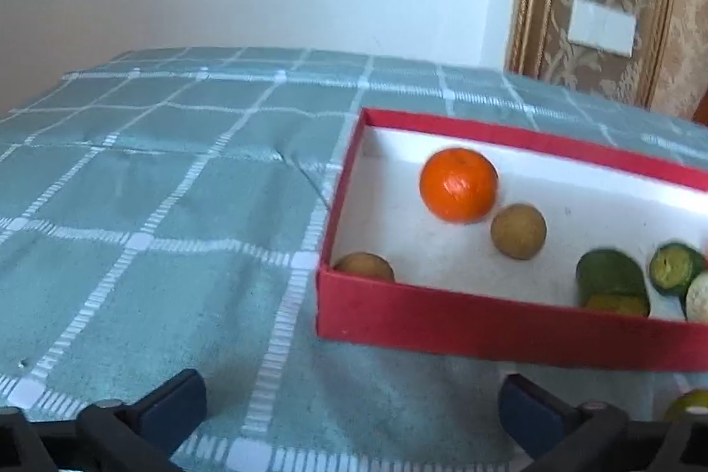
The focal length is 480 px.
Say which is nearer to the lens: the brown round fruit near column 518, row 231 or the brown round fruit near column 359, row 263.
The brown round fruit near column 359, row 263
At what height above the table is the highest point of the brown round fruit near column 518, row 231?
~2.8 cm
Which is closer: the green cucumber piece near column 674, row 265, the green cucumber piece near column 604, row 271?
The green cucumber piece near column 604, row 271
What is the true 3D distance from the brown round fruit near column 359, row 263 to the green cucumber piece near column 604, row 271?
~10.5 cm
